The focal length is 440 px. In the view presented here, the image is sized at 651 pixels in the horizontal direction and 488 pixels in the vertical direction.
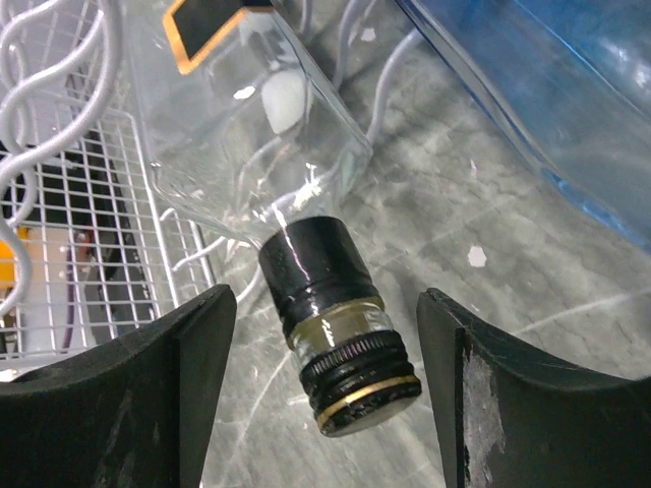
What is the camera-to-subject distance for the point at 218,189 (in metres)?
0.14

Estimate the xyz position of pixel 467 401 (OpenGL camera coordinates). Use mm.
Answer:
(29, -33, -90)

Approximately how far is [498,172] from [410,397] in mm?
80

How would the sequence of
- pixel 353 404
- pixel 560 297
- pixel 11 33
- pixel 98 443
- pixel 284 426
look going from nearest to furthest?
1. pixel 98 443
2. pixel 353 404
3. pixel 560 297
4. pixel 11 33
5. pixel 284 426

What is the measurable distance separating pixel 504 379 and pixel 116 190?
441mm

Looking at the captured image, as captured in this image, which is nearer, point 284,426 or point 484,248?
point 484,248

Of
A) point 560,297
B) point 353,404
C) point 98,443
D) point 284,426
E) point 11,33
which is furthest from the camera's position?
point 284,426

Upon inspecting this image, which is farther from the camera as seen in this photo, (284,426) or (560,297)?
(284,426)

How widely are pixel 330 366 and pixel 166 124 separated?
0.09 metres

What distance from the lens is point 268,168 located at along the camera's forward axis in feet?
0.42

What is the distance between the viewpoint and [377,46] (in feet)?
0.62

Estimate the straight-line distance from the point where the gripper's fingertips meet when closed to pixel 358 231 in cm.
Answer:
4.8

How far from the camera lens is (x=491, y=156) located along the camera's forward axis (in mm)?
145

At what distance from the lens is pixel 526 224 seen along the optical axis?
5.28 inches

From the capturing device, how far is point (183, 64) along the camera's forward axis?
0.477 feet

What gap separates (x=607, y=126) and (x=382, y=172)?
0.271 ft

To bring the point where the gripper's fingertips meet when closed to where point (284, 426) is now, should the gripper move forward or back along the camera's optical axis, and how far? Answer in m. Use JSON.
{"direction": "forward", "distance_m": 0.066}

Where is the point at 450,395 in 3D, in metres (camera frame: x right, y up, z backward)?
(0.030, -0.036, -0.104)

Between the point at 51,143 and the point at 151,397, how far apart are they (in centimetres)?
8.4

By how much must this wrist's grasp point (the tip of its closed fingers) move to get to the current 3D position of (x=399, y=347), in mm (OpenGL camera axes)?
(18, -7, 42)

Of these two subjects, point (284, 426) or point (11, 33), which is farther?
point (284, 426)

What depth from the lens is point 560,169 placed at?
0.13 metres

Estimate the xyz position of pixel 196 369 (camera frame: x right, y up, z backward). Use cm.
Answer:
(-3.2, -3.2, -11.2)

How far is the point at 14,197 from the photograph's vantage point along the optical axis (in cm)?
39.3

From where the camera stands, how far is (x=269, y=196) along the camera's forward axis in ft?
0.42

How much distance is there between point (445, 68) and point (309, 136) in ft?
0.22

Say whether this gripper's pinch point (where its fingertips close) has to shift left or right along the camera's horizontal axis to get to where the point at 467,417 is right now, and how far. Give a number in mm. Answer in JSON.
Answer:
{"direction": "right", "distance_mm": 29}
